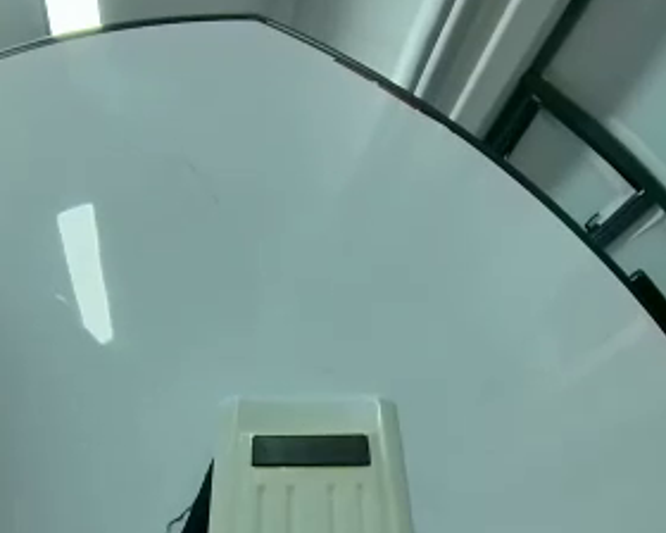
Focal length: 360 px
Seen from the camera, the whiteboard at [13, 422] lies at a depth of 0.09 meters.
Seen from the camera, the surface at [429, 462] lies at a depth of 0.13 meters.
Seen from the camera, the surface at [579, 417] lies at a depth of 0.17 meters.
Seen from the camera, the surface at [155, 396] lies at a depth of 0.11 meters.
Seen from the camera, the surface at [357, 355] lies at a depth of 0.15 meters.
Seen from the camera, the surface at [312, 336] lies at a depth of 0.15 meters.
